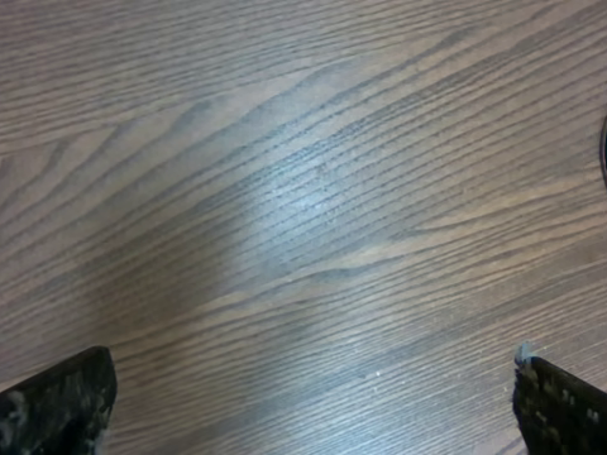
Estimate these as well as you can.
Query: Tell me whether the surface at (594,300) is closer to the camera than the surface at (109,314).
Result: no
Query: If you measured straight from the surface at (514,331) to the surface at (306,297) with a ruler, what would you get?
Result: around 154 mm
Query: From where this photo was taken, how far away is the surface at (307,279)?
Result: around 266 mm
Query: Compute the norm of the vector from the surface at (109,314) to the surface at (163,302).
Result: around 32 mm
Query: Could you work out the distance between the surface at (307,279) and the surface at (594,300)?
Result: around 220 mm
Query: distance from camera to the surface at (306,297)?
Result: around 266 mm
